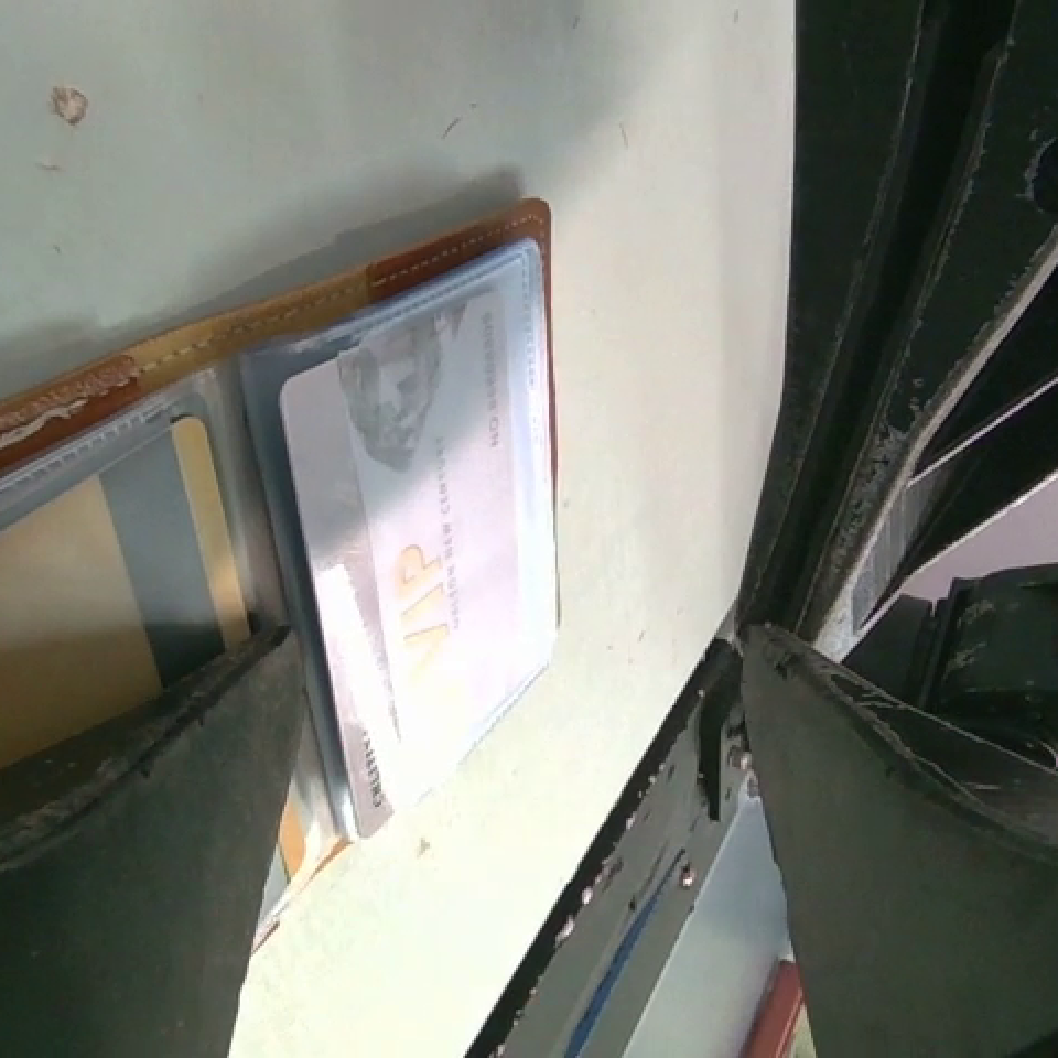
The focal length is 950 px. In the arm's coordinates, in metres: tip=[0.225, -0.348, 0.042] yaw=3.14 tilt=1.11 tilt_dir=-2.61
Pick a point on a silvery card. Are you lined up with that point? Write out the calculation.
Silvery card: at (437, 530)
Spot straight below the gripper: (394, 610)
Offset right in the image ≈ 0.013 m
Offset up in the image ≈ 0.010 m
Image right, in the arm's axes = (cos(yaw), sin(yaw)) = (cos(3.14), sin(3.14)) = (-1.000, 0.002)
Image up, in the arm's axes = (-sin(yaw), cos(yaw)) = (-0.002, -1.000)
Move = offset right * image right + offset up * image up = 0.013 * (-1.000, 0.002) + 0.010 * (-0.002, -1.000) = (-0.013, -0.010) m
Goal = tip + move = (0.225, -0.348) + (-0.013, -0.010) = (0.212, -0.358) m
Length of the move = sqrt((-0.013)^2 + (-0.010)^2) = 0.016 m
Lined up (within 0.02 m)? 0.016 < 0.02, so yes
